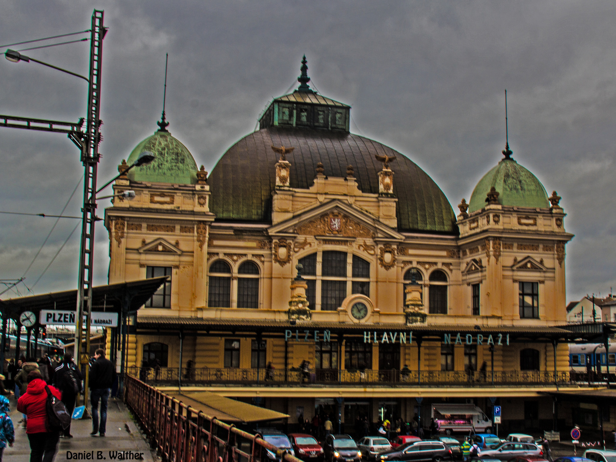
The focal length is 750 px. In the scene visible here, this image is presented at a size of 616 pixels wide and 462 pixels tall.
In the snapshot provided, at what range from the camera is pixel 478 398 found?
48.9 metres

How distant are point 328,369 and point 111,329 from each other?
649 inches

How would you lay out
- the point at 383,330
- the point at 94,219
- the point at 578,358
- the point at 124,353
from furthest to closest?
the point at 578,358, the point at 383,330, the point at 124,353, the point at 94,219

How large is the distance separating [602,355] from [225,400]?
185 ft

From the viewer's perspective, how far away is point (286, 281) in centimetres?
5038

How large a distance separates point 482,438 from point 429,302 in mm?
15946

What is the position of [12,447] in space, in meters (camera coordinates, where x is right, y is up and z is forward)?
(-6.39, -4.69, 16.39)

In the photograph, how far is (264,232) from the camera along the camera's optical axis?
166ft

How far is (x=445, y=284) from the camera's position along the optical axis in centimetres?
5481

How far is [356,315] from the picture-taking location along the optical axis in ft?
158

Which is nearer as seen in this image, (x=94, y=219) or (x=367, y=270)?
(x=94, y=219)

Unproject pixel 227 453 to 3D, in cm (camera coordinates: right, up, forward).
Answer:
(-110, -303, 1026)

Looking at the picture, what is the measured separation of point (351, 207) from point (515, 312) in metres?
13.6

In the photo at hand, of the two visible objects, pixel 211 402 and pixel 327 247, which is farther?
pixel 327 247

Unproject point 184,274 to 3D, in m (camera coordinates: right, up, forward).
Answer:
(-7.82, -2.78, 47.70)

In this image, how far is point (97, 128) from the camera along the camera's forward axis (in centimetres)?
2458

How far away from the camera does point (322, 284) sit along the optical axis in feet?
167

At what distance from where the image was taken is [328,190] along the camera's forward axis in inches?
2055

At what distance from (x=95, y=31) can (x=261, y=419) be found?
16.9 m

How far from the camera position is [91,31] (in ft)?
83.3

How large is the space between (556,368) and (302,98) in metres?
28.4

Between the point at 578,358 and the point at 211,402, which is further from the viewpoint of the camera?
the point at 578,358

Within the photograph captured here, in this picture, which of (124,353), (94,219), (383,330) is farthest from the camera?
(383,330)
